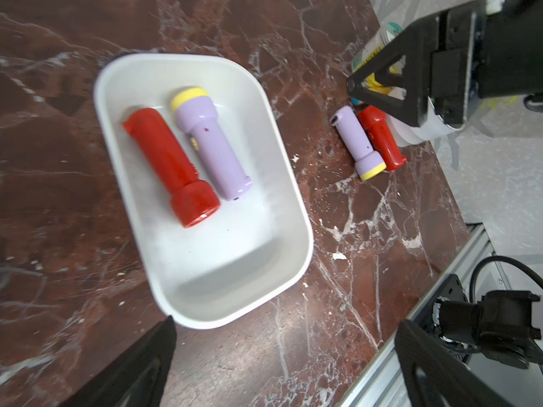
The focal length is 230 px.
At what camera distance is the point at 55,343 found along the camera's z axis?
8.08 inches

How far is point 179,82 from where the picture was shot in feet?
0.857

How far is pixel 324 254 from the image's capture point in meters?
0.342

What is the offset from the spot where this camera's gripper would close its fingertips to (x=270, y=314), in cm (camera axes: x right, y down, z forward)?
(-0.6, 8.1, 19.3)

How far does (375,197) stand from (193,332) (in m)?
0.353

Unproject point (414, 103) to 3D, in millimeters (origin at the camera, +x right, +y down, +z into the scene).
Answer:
(110, -72, 168)

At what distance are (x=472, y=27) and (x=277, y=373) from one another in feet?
1.126

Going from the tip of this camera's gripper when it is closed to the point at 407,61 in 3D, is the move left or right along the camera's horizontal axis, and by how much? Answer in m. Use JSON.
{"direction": "right", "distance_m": 0.095}

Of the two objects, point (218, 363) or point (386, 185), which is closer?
point (218, 363)

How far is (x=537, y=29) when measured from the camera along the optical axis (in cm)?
12.1

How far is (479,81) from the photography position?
5.88 inches

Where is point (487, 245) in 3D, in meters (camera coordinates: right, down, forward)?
(0.566, 0.103, 0.562)

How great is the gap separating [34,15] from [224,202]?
0.859ft

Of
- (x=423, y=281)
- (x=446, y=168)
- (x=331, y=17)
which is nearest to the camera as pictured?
(x=423, y=281)

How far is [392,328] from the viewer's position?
0.368 meters

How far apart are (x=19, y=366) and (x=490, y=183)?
0.834 metres

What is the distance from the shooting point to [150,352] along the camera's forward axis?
0.267ft

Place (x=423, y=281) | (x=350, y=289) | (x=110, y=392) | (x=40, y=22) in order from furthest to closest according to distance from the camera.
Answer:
(x=423, y=281), (x=350, y=289), (x=40, y=22), (x=110, y=392)

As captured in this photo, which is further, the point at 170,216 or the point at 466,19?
the point at 170,216

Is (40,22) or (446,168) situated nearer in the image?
(40,22)

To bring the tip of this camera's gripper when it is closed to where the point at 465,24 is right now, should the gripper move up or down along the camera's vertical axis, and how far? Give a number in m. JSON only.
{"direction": "up", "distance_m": 0.148}

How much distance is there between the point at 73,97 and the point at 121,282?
7.26 inches

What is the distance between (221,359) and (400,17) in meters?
0.807

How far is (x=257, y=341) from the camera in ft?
0.902

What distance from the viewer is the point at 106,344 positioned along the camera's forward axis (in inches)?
8.61

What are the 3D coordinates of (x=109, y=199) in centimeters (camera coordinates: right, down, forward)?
(-16.4, -0.4, 24.3)

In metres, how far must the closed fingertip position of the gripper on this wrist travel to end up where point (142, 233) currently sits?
0.146
